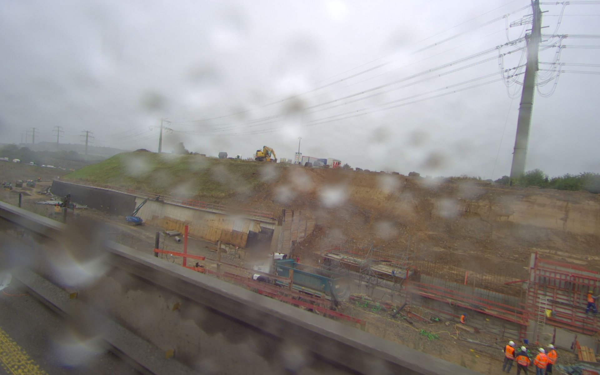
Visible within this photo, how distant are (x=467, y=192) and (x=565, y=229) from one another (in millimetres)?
14804

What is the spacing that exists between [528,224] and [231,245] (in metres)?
45.1

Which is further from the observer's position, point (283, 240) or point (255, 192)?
point (255, 192)

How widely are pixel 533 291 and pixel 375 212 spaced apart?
1133 inches

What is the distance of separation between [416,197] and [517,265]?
1960cm

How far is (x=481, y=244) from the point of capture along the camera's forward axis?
150ft

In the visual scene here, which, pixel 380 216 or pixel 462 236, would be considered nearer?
pixel 462 236

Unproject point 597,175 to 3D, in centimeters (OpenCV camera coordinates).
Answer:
(5982, -405, 6230)

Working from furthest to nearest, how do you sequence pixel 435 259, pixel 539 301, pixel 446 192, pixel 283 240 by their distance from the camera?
pixel 446 192, pixel 283 240, pixel 435 259, pixel 539 301

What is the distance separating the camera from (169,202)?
2443 inches

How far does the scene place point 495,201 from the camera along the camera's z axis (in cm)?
5178

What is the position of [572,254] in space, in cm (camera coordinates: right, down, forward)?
(3528, 735, 4015)

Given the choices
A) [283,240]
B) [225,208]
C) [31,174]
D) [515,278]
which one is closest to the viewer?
[31,174]

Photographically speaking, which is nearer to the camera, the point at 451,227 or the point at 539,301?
the point at 539,301

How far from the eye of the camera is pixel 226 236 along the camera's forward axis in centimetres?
5044

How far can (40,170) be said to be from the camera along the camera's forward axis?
20.0 m

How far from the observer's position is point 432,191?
2226 inches

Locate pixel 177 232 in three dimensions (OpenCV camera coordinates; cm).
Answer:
(-2250, 632, 5576)

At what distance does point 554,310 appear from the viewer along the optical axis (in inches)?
1020

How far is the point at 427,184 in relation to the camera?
2300 inches

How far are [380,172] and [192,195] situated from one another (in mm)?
39704

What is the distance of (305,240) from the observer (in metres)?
51.1

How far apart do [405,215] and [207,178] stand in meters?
44.5
